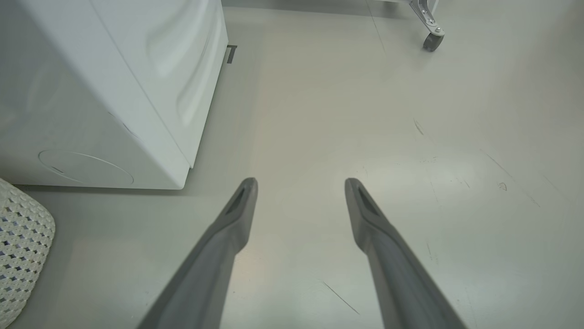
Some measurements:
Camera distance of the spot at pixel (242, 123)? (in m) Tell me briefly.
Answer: Somewhere near 0.47m.
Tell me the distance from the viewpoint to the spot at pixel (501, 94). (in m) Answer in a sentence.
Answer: The depth is 0.56m.
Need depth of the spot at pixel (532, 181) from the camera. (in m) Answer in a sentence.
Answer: I'd say 0.42m.
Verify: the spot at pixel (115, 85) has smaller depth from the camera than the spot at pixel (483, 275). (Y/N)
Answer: Y.
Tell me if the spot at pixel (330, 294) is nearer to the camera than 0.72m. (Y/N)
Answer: Y.
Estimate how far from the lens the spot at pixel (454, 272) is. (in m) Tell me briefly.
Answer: Depth: 0.33m.
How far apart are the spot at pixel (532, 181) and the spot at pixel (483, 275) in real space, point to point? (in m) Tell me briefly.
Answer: Just about 0.25m.
